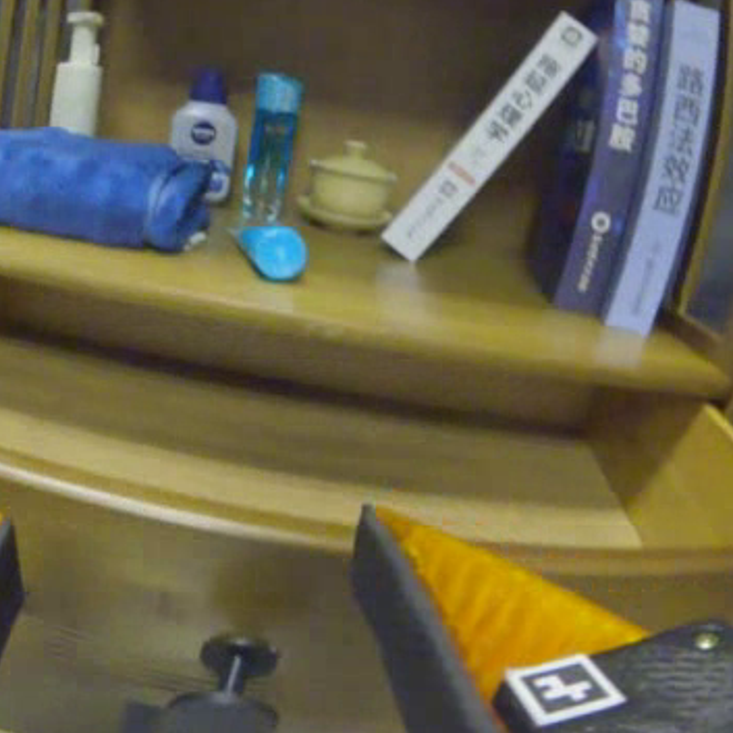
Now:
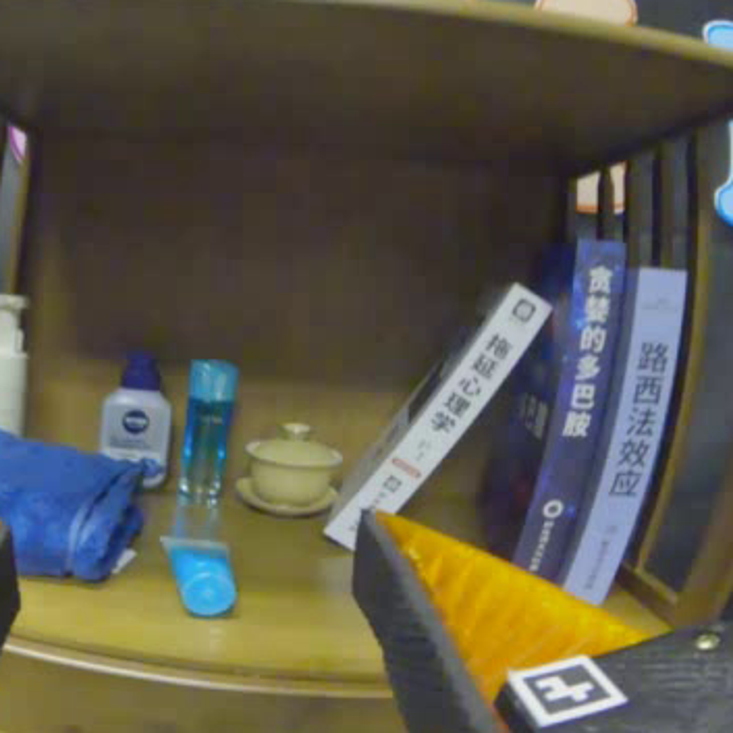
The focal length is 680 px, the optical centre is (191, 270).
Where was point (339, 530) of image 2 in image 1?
[397, 236]
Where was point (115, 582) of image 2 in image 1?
[189, 254]
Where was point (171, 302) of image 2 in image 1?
[239, 40]
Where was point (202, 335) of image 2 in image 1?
[268, 71]
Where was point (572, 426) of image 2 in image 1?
[617, 139]
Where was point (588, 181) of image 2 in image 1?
out of view
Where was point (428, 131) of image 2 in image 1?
out of view
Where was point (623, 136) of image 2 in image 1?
out of view
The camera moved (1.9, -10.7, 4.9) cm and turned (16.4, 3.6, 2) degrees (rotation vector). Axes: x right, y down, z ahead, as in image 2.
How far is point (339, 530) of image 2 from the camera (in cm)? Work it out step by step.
Same point in image 1: (397, 236)
Lens distortion: too large to triangulate
Estimated depth: about 45.4 cm
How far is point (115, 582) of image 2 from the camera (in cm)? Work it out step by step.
Same point in image 1: (189, 254)
Lens distortion: too large to triangulate
Estimated depth: about 37.9 cm
